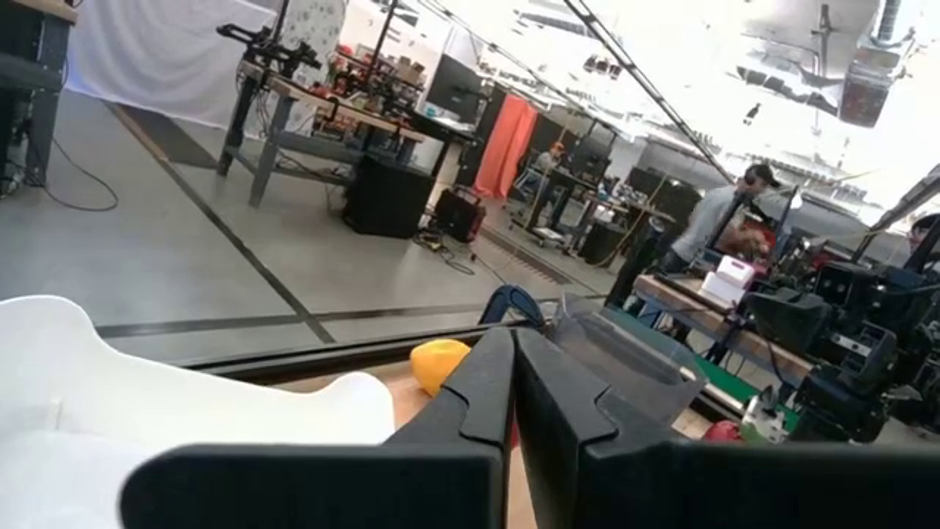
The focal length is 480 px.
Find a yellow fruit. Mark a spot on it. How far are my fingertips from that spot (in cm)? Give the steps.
Where the fingertips would meet: at (517, 351), depth ≈ 11.0 cm
Yellow fruit: at (438, 354), depth ≈ 43.3 cm
Ahead = object depth - fingertip depth = 43.3 - 11.0 = 32.3 cm
Right of the fingertips ≈ -4.1 cm
Down from the fingertips ≈ 5.9 cm
Total distance = √(ahead² + right² + down²) = √(32.3² + (-4.1)² + 5.9²) = 33.1 cm
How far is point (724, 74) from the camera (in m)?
4.729
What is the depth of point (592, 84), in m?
5.147
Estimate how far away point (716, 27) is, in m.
4.402
